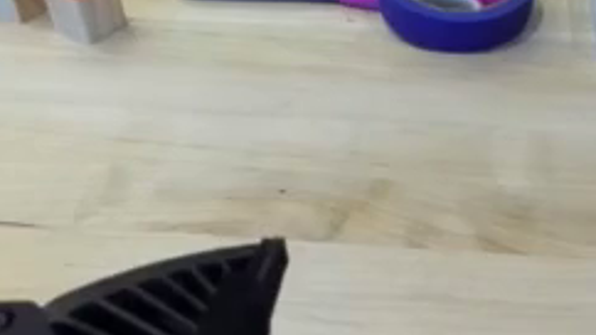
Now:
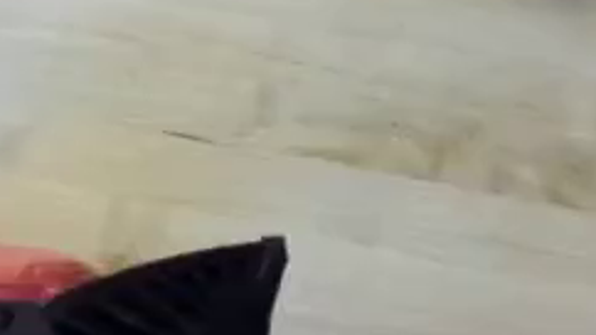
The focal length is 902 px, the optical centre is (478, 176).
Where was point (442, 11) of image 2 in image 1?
[337, 88]
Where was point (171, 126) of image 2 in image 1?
out of view
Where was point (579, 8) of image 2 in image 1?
[496, 75]
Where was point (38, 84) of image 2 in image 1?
out of view
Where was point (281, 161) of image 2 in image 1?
[133, 238]
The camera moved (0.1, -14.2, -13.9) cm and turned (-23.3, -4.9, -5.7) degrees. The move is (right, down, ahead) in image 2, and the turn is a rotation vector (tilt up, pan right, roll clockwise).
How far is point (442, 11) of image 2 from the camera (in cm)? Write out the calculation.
Same point in image 1: (337, 88)
Lens distortion: small
Without the rotation = (337, 88) rotated by (23.3, 4.9, 5.7) degrees = (433, -330)
Disparity in y = -330 − 11 = -341 px
Pixels from centre = -330 − 176 = -506 px
Depth = (focal length × move down − pixels from centre × move ahead) ÷ disparity = (902 × (-14.2) − (-506) × (-13.9)) ÷ (-341) = (-12808.4 − 7033.4) ÷ (-341) = -19841.8 ÷ (-341) = 58.2 cm
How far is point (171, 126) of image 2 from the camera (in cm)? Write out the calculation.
Same point in image 1: out of view, so can't triangulate
Depth ≈ 54.2 cm
